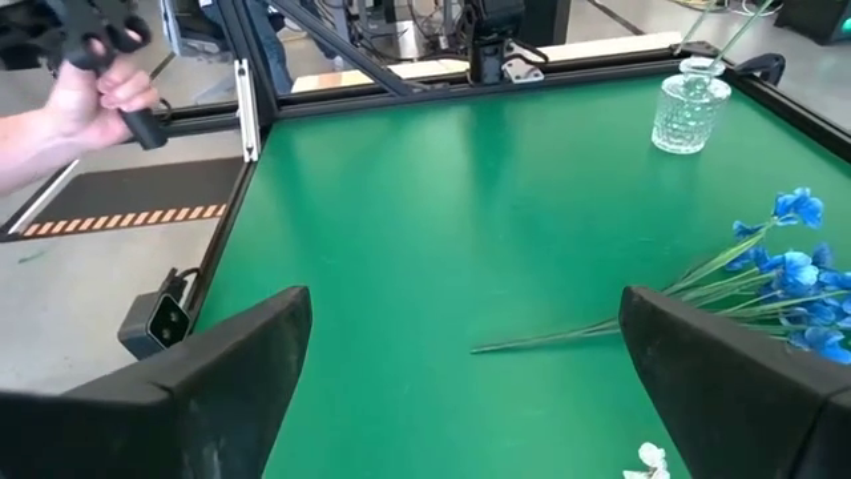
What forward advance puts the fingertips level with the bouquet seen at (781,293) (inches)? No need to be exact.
8 in along the approach axis.

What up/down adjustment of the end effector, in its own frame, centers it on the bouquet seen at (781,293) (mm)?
It's 105 mm down in the gripper's frame.

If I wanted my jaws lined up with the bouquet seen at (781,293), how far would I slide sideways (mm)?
It comes to 270 mm to the right.

